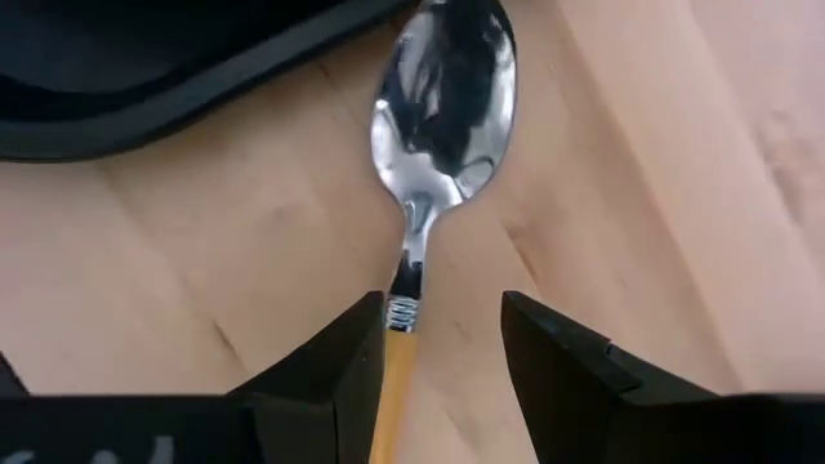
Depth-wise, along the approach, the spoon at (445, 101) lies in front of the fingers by 0.029 meters.
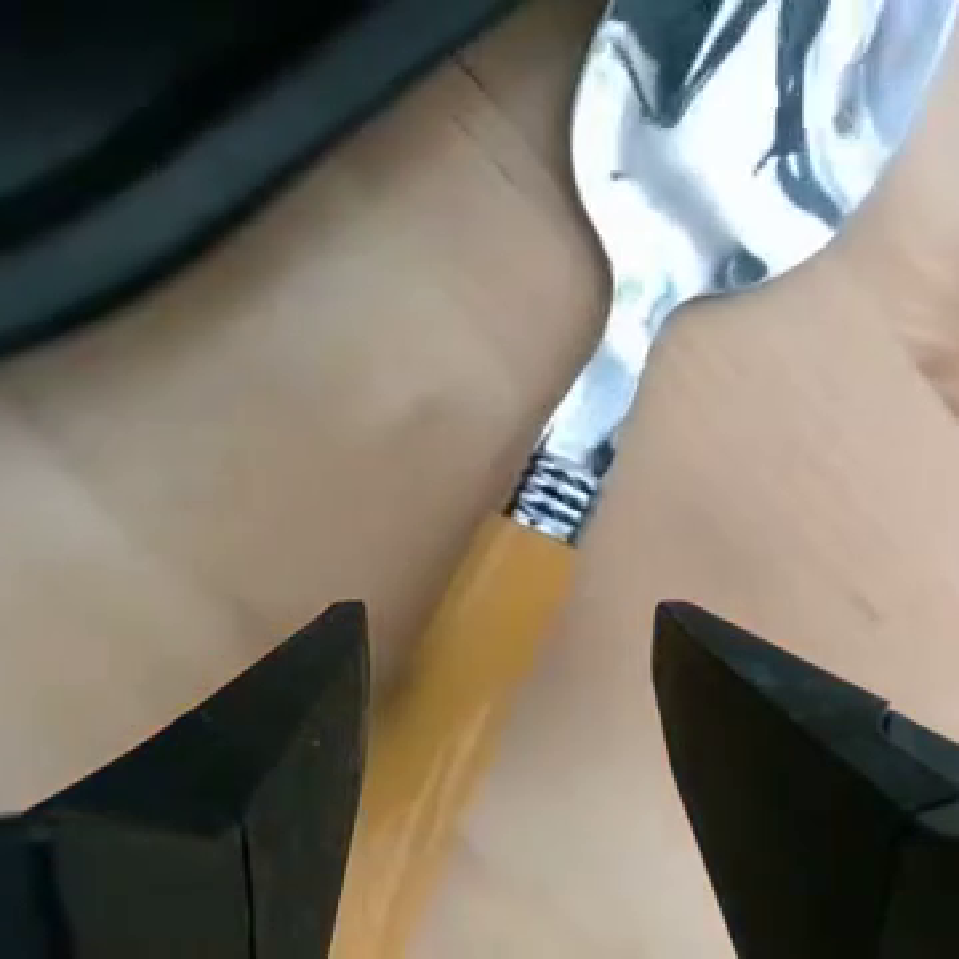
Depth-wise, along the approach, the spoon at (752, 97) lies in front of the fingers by 0.025 meters.
